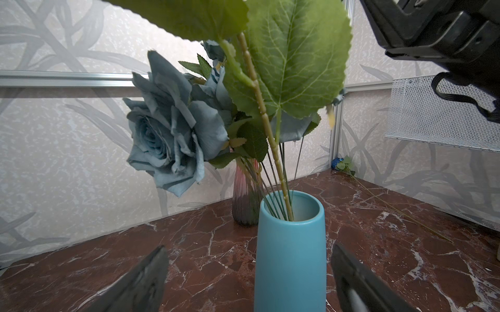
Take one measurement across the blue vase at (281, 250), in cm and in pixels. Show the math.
True size ≈ 7.3 cm
Edges: (256, 250), (326, 252)
Size in pixels = √((326 - 256)² + (252 - 250)²) = 70 px
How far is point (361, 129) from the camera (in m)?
0.795
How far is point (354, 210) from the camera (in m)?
0.557
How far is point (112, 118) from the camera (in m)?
0.479
